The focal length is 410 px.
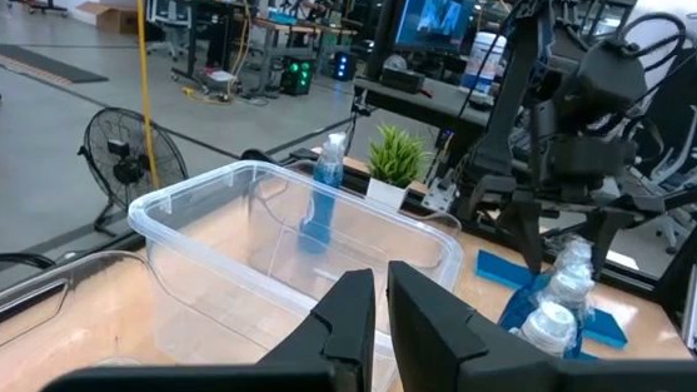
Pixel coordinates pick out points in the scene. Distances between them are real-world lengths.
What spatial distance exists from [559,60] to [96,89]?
12.845ft

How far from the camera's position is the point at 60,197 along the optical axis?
2.02m

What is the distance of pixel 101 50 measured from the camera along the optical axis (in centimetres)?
461.3

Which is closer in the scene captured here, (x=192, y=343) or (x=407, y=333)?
(x=407, y=333)

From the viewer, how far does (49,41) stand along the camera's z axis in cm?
447.6

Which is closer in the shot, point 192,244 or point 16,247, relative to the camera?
point 192,244

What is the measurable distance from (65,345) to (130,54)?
5.29 m

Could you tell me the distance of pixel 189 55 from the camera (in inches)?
174.64

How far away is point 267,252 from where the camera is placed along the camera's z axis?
0.51m

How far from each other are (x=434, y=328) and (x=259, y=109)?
4373 mm

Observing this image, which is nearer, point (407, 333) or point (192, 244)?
point (407, 333)

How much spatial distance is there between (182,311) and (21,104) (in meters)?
3.54

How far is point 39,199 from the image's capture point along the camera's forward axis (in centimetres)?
195.7

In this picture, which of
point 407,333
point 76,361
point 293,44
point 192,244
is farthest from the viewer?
point 293,44

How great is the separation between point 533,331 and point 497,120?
0.48m

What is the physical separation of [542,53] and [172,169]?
1587mm

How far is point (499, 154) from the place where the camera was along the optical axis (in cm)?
71.9

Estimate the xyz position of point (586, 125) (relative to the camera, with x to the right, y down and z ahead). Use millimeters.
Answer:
(248, -73, 428)

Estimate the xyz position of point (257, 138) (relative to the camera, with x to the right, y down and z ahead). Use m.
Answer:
(-0.779, -0.488, 3.446)

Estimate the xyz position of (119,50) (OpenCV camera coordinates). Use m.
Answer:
(-2.746, -1.739, 4.792)

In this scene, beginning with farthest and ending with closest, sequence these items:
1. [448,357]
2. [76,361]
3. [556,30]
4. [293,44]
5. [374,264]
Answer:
[293,44] → [556,30] → [374,264] → [76,361] → [448,357]

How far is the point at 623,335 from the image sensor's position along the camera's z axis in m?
0.57

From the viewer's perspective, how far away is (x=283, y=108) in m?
4.49
